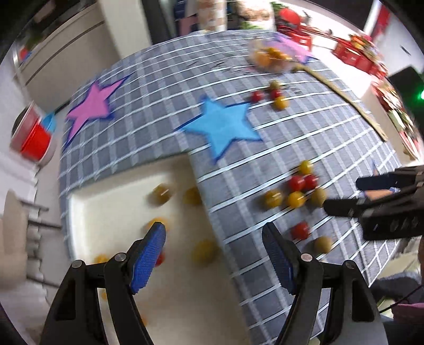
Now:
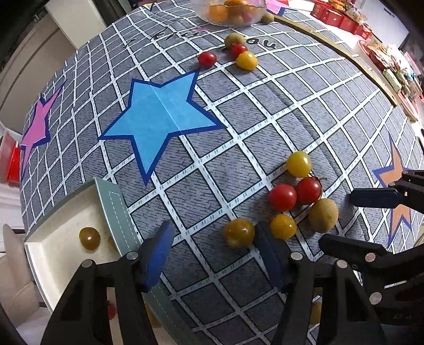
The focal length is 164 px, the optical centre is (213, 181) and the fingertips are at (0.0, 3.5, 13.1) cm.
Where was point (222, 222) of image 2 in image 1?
[261, 193]
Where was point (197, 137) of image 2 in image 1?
[248, 144]
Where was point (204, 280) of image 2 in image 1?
[249, 228]
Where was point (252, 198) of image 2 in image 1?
[278, 182]
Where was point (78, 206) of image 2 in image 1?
[153, 171]
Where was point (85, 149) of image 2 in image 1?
[159, 134]
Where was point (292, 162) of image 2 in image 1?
[302, 165]
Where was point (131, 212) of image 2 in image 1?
[204, 179]
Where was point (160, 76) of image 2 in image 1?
[223, 100]
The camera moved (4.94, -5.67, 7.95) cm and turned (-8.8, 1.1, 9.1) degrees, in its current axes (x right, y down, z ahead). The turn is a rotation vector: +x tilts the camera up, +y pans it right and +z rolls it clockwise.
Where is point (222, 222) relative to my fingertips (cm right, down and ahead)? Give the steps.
In image 1: (261, 193)
Lens distortion: small
With the camera's turn undone = (261, 193) rotated by (8.8, -1.1, -9.1) degrees = (257, 160)
Parallax in y = 160 - 222 = -62 px
Pixels from centre = 160 - 181 = -21 px
Depth = (focal length * move down - pixels from centre * move ahead) / parallax = (164 * (-5.67) - (-21) * 7.95) / (-62) = (-929.88 - (-166.95)) / (-62) = -762.93 / (-62) = 12.3 cm
Right of the camera = (x - centre x) * depth / focal length = (222 - 213) * 12.3 / 164 = 0.7 cm
Down from the camera = (y - centre y) * depth / focal length = (222 - 181) * 12.3 / 164 = 3.1 cm
Offset = (right, down, depth) - fingertips = (0.7, 3.1, 12.3) - (0.0, 3.5, 13.1) = (0.7, -0.4, -0.8) cm
If I closed now, would that point be between the fingertips? yes
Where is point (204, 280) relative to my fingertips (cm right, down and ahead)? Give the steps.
In image 1: (249, 228)
Lens distortion: too large to triangulate
Depth ~ 11.7 cm
Right of the camera ~ -0.7 cm
Down from the camera ~ 8.1 cm
Offset = (right, down, depth) - fingertips = (-0.7, 8.1, 11.7) - (0.0, 3.5, 13.1) = (-0.7, 4.6, -1.4) cm
If I closed now, would that point be between the fingertips? no
